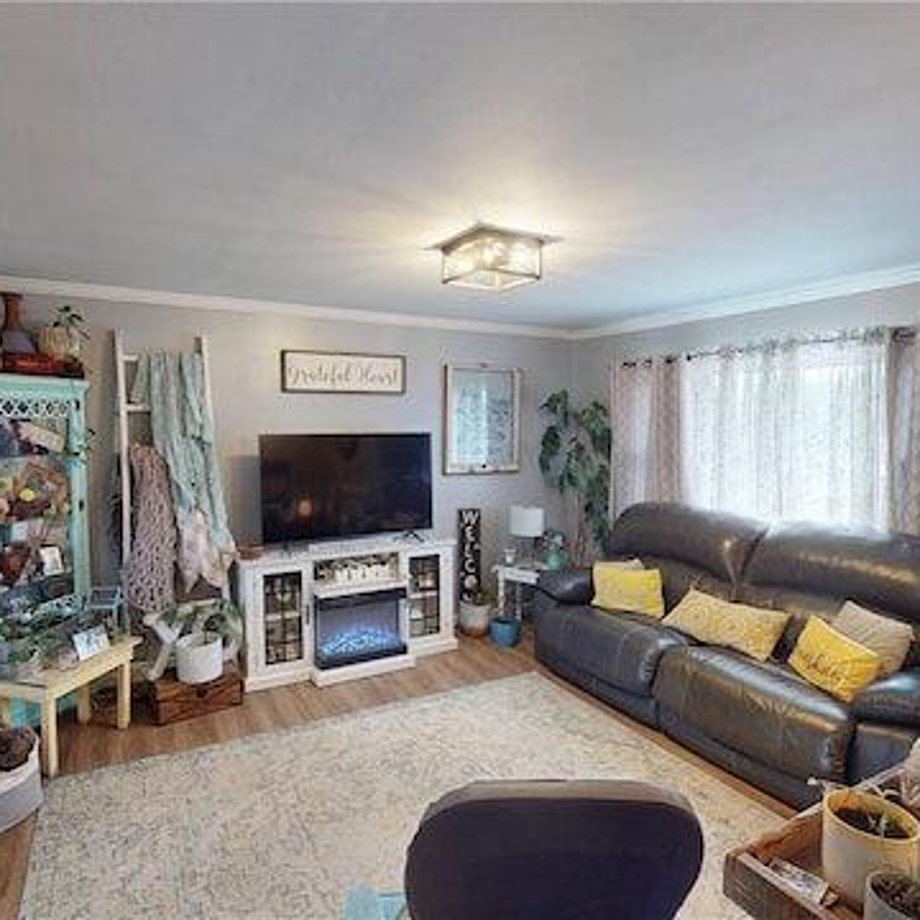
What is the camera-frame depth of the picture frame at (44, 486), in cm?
312.9
